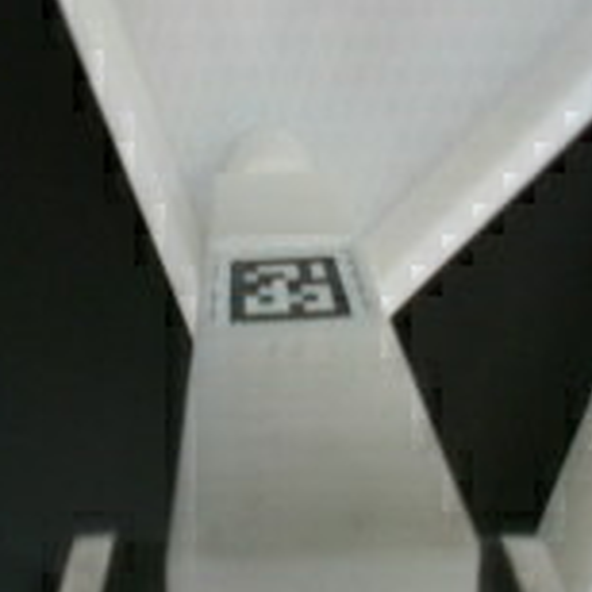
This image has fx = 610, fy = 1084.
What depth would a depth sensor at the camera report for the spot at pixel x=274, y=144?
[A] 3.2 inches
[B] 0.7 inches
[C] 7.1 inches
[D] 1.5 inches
C
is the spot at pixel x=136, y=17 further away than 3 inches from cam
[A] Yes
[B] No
A
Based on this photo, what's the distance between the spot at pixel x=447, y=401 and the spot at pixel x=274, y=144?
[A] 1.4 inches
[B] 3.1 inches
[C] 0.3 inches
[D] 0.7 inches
B
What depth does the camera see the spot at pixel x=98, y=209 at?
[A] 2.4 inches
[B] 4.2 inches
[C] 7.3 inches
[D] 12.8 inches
C
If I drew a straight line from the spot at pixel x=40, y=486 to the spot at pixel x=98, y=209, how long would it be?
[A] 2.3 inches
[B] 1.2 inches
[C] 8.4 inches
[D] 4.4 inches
A
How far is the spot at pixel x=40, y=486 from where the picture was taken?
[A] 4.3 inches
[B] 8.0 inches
B
